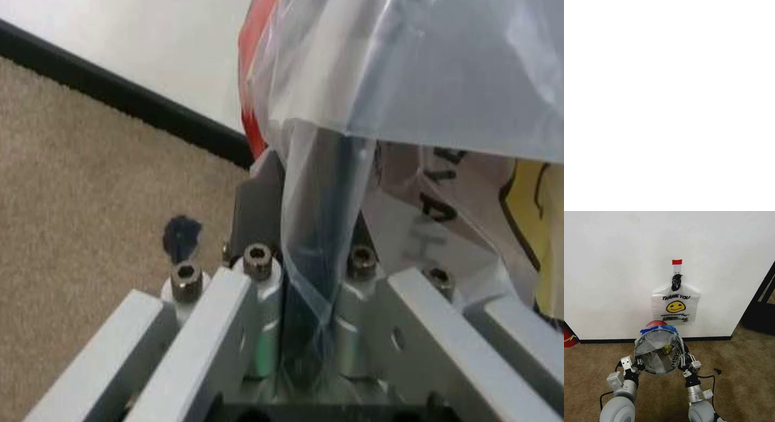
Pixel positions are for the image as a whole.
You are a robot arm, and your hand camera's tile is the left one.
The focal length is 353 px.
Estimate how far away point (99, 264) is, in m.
0.43
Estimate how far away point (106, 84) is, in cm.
52.3
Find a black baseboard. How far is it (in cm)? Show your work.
Pixel: (75, 73)
Endpoints: (73, 89), (86, 61)
Size in the image = √((86 − 73)² + (89 − 61)²) = 31 px
Real size ≈ 4.5 cm
Depth = focal length × real size / size in the image = 353 × 4.5 / 31 = 51.2 cm
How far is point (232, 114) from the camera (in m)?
0.54
